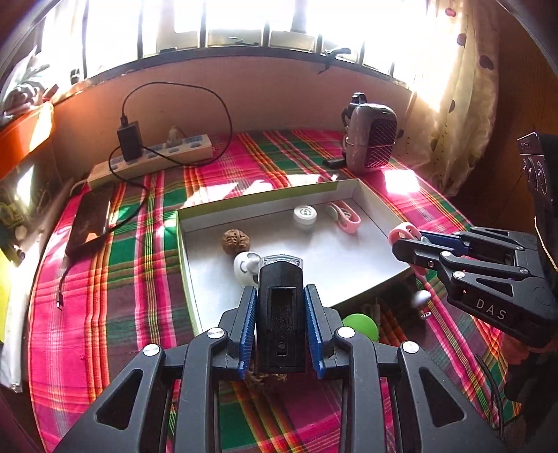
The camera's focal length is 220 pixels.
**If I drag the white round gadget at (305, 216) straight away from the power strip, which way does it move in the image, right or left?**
Right.

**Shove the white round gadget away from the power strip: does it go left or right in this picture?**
Right.

